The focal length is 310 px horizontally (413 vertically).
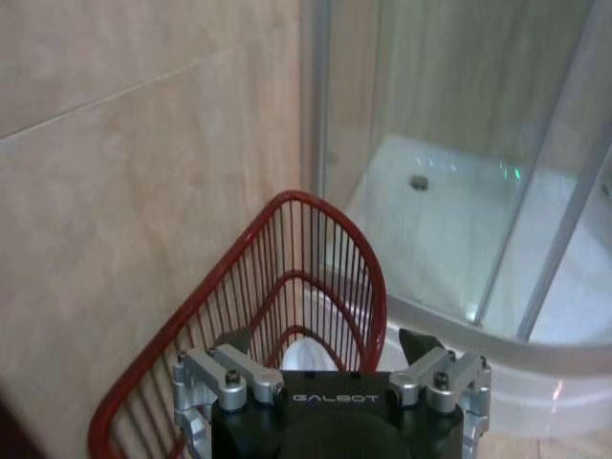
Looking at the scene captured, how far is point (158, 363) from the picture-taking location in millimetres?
365

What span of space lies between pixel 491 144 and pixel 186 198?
46.0cm

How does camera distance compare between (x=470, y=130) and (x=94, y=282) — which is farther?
(x=470, y=130)

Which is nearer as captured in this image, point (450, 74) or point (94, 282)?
point (94, 282)

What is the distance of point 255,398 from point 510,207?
53.8cm

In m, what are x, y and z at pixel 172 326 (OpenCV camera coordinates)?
(-0.163, 0.083, 0.370)

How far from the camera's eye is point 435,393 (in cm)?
12.4

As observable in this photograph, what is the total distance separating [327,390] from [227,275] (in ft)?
1.136

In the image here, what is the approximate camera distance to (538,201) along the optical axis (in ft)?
1.681

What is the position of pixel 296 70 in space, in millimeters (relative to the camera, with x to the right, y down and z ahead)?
(-22, -207, 530)

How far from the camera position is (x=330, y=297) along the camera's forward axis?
0.577 metres

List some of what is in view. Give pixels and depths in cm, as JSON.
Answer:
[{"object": "towel", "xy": [306, 356], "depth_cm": 65.0}, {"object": "hamper", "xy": [296, 194], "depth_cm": 54.5}]

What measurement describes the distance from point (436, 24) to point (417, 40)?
3.0 cm

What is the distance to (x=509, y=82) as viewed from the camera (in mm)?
460

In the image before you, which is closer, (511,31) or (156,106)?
(156,106)

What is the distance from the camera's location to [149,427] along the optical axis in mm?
370

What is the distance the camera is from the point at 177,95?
1.045 feet

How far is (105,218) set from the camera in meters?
0.278
